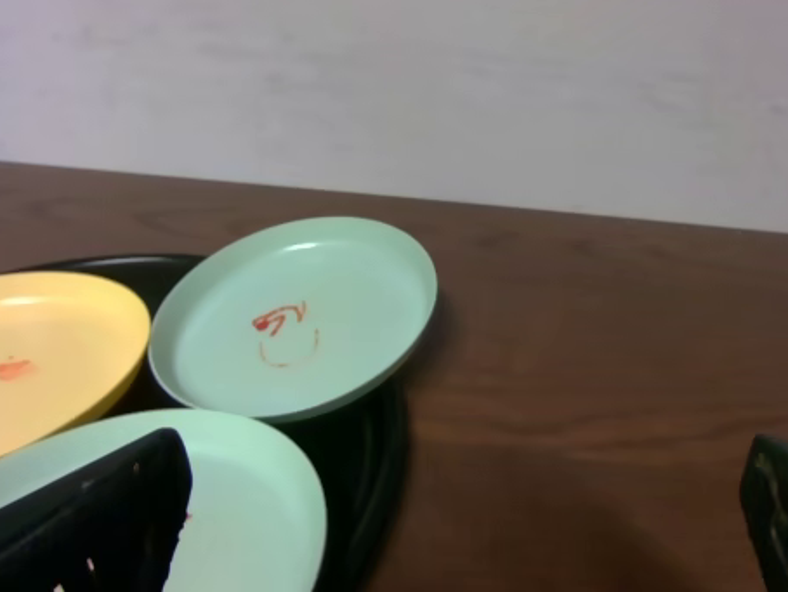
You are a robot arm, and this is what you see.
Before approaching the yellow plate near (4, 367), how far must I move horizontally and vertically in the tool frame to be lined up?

Left 10.8 inches, then down 4.6 inches

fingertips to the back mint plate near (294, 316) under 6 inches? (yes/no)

No

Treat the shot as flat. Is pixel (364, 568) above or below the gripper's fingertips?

Below

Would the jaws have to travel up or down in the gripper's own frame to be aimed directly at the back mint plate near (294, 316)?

Down

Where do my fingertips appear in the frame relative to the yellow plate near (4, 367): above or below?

Below

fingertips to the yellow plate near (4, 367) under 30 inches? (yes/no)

Yes

